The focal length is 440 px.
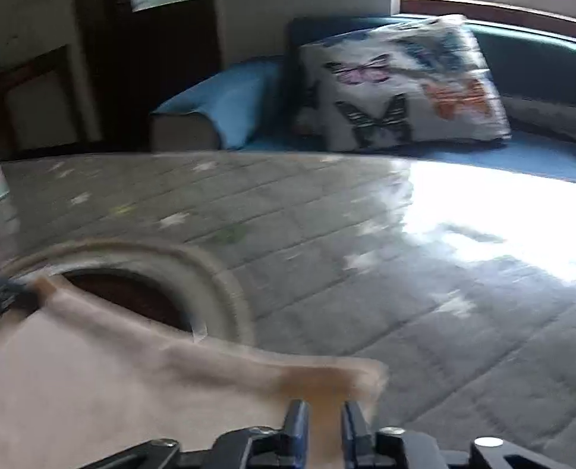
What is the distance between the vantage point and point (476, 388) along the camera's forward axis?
0.208 metres

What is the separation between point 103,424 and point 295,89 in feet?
5.221

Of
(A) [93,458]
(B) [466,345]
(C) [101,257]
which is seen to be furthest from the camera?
(C) [101,257]

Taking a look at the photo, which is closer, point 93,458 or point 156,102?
point 93,458

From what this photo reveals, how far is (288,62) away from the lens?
1.682m

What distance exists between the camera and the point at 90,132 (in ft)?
8.065

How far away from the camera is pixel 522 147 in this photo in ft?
4.307

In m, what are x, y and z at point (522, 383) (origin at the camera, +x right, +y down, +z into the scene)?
(0.128, 0.078, 0.206)

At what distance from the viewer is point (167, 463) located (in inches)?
3.06

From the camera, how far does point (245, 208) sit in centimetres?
39.5

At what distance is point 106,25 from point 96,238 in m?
2.410

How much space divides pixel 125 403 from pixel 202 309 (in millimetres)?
87

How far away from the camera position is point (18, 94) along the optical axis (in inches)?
95.30

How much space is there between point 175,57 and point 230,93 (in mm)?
1090

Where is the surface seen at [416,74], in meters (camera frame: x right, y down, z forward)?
(0.405, -0.536, 1.340)

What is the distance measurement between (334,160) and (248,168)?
3.56 inches

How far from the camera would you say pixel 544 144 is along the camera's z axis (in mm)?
1343

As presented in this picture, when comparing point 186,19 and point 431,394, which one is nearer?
point 431,394

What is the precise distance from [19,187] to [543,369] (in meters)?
0.641

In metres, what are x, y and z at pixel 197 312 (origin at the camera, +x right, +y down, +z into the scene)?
(-0.061, 0.051, 0.287)

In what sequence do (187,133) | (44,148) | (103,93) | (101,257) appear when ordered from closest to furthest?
(101,257)
(187,133)
(103,93)
(44,148)

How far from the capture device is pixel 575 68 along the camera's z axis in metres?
1.329

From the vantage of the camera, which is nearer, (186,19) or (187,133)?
(187,133)
